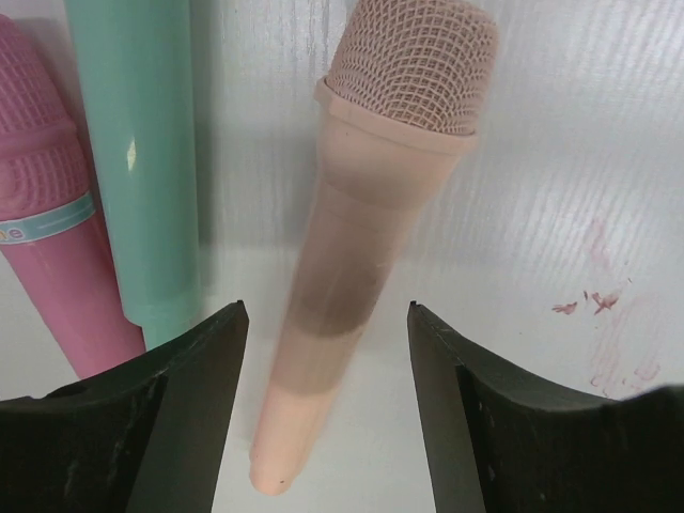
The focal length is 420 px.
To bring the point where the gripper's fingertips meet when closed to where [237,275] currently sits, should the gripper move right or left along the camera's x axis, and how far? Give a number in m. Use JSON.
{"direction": "left", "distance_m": 0.042}

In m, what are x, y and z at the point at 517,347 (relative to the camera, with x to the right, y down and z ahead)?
(0.079, 0.040, 0.191)

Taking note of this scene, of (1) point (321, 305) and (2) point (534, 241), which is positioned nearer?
(1) point (321, 305)

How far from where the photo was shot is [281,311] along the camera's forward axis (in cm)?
19.7

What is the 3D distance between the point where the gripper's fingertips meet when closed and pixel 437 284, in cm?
5.7

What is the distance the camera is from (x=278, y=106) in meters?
0.15

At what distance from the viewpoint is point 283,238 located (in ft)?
0.58

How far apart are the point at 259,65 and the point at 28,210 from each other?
0.307 feet

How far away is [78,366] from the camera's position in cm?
18.0

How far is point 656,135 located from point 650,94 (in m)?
0.01

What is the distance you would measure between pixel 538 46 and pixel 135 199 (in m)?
0.14

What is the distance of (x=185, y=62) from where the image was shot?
0.13 metres

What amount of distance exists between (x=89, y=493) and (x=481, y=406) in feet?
0.21

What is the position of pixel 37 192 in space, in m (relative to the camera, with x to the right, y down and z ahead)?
(-0.104, -0.023, 0.140)

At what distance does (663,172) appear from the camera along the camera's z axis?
0.15m

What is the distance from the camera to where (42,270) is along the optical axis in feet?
0.50

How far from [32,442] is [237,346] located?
0.288ft

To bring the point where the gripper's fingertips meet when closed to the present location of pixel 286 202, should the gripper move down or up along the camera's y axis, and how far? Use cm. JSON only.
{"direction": "up", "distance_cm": 4.3}

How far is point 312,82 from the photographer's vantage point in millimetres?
148

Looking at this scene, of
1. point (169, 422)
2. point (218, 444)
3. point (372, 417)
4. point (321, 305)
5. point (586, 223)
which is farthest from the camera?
point (372, 417)

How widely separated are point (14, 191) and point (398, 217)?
126 millimetres

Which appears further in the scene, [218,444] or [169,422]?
[218,444]

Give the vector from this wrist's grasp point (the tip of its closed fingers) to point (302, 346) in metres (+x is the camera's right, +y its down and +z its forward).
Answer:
(-0.009, 0.012, 0.004)

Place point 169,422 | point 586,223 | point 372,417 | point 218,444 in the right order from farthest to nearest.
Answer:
point 372,417 → point 586,223 → point 218,444 → point 169,422

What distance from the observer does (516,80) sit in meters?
0.14

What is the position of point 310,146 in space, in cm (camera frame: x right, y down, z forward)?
(-1.3, -4.3, 15.8)

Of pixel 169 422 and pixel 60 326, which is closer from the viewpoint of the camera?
pixel 169 422
